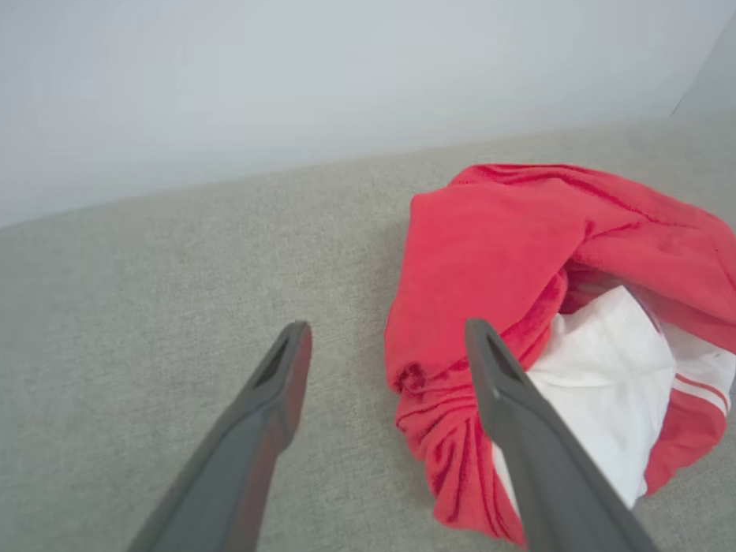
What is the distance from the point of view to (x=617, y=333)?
0.171 meters

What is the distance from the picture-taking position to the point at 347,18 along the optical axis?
36.5 cm

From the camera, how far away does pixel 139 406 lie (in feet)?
0.759

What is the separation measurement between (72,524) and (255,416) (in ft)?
0.667

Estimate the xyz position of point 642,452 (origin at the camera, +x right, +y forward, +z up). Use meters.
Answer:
(0.118, 0.158, -0.076)

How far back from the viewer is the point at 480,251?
7.31 inches

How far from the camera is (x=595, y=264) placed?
0.584ft

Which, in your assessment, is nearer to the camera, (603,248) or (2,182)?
(603,248)

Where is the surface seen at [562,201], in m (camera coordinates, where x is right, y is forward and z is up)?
(0.102, 0.196, 0.039)

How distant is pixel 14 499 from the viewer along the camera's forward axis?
209 mm

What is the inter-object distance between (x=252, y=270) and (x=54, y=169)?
282 mm

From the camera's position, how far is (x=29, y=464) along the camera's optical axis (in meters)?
0.219

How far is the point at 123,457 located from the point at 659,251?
0.981 feet

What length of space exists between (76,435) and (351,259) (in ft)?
0.629

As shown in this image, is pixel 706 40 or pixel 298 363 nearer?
pixel 298 363

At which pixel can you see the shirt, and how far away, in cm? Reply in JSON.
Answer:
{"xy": [522, 239], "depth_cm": 17.9}

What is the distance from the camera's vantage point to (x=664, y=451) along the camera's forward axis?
0.180 m

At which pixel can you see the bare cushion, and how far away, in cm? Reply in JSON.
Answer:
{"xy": [89, 310], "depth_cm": 27.6}
